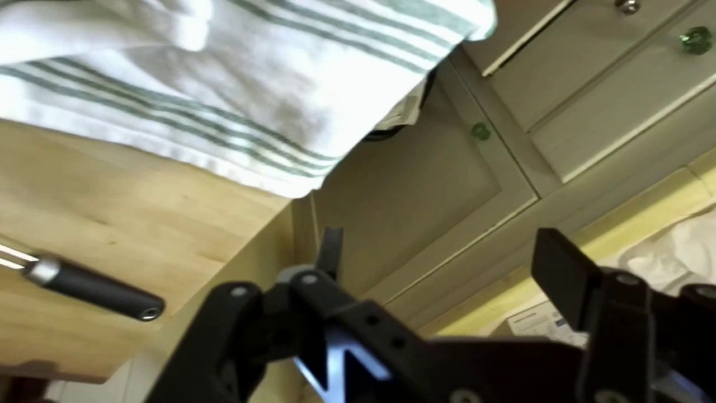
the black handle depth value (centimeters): 39.6
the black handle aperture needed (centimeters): 3.3
